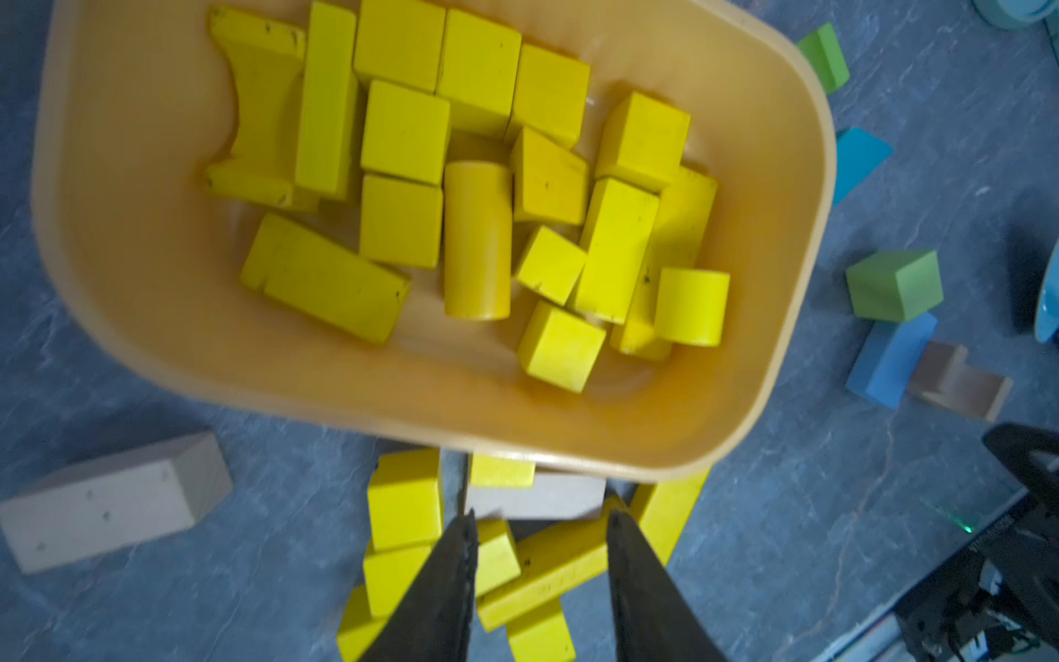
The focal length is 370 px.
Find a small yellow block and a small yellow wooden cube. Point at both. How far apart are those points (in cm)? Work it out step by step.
Small yellow block: at (480, 49), depth ≈ 14.2 cm
Small yellow wooden cube: at (553, 76), depth ≈ 15.0 cm
Difference across the image ≈ 2.9 cm
Depth difference = 15.0 − 14.2 = 0.8 cm
Straight-line distance = √(difference across the image² + depth difference²) = √(2.9² + 0.8²) = 3.0 cm
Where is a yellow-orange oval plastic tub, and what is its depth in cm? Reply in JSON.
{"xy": [145, 244], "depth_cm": 12.0}
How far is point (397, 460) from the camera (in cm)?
18.4
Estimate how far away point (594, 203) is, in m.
0.177
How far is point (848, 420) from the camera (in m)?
0.251
